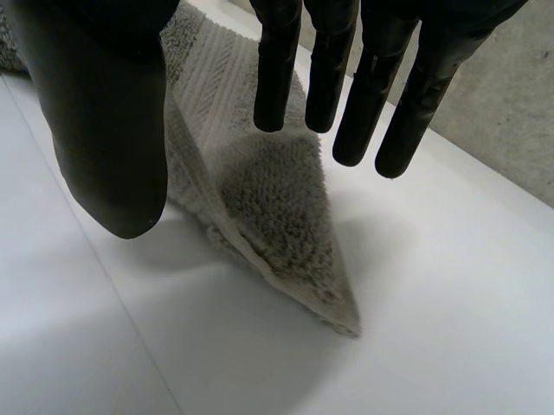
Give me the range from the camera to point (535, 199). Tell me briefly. About 17.9 inches.
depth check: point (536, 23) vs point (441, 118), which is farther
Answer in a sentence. That would be point (441, 118).
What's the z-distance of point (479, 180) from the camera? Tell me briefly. 16.1 inches from the camera.
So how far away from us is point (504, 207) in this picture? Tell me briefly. Somewhere near 14.1 inches.
